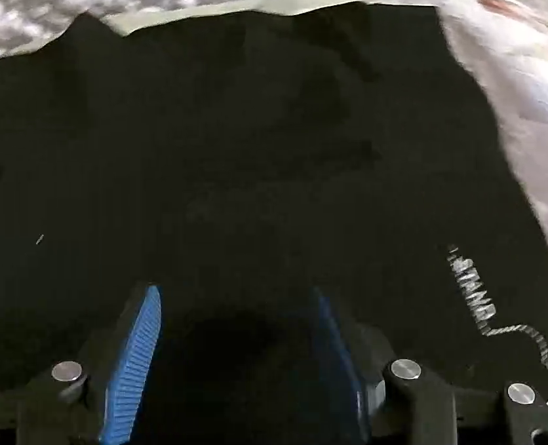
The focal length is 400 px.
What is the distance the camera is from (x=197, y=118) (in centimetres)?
22.6

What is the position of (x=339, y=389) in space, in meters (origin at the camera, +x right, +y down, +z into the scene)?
(0.016, 0.040, 0.089)

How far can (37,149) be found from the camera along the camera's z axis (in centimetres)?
22.3

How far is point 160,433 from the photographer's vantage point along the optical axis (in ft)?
0.388

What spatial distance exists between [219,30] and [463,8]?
208mm

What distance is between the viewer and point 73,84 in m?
0.265

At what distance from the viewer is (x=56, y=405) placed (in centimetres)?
6.4

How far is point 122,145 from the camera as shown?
8.59 inches

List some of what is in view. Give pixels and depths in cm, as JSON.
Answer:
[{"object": "white logo", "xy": [478, 303], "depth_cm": 13.6}, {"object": "pants", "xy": [236, 145], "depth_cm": 20.4}]

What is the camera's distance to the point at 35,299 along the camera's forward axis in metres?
0.153

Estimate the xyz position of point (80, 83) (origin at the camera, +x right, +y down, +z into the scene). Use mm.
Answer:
(-144, -103, 263)

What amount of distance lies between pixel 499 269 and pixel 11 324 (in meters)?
0.206

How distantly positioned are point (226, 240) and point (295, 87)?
0.118 m

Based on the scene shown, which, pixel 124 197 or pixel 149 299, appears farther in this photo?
pixel 124 197

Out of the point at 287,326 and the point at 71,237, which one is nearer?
the point at 287,326

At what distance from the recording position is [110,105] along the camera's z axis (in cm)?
24.7

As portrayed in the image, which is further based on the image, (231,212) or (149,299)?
(231,212)

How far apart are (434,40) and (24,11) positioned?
47.1cm
